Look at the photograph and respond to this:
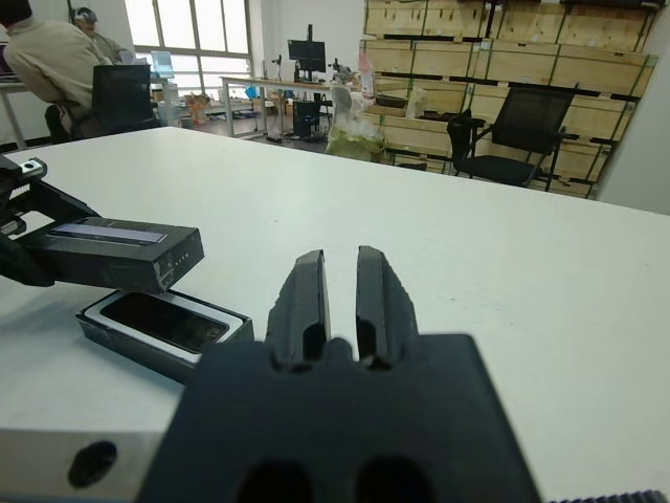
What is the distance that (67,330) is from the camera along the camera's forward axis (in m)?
0.22

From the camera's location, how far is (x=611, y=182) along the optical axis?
207.3 centimetres

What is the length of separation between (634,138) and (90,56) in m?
3.36

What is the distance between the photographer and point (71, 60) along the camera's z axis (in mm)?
1676

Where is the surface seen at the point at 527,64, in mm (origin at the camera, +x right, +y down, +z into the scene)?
(1303, -1472, 2211)

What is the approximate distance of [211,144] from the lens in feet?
2.54

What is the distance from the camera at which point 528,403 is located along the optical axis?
0.19m

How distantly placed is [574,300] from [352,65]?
420.1 cm

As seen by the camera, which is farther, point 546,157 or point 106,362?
point 546,157

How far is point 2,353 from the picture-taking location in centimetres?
19.4

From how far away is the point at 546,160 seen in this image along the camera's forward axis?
218.8 cm

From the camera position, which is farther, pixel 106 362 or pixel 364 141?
pixel 364 141

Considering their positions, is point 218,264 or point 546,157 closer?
point 218,264

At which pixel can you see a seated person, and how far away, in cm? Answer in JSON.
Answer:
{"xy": [47, 63], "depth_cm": 160.5}

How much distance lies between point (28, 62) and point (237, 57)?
3643mm

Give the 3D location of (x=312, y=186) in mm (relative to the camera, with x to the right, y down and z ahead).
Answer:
(-58, -143, 535)

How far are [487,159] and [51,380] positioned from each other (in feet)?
8.03

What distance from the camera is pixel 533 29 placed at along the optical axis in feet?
7.20
